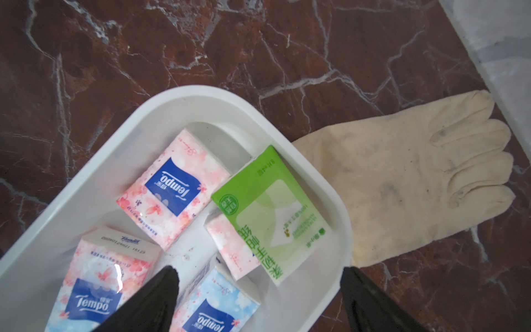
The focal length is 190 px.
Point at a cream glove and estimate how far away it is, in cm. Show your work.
Position in the image: (402, 184)
Opposite edges: (392, 114), (441, 238)
Apparent size = √((441 - 392)² + (238 - 114)²) = 133 px
Real size ≈ 13.7 cm
Depth = focal length × real size / apparent size = 190 × 13.7 / 133 = 19.6 cm
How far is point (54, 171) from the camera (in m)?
0.158
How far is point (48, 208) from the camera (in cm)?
9.9
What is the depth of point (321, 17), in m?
0.182
